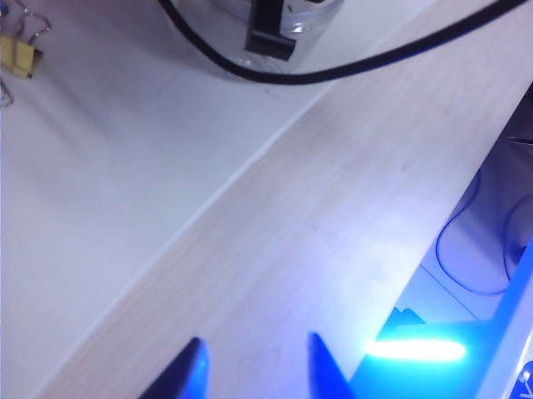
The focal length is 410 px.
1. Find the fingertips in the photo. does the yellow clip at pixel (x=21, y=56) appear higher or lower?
Higher
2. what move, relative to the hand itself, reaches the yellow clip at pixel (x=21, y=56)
Left 13.0 centimetres; up 3.5 centimetres; forward 14.4 centimetres
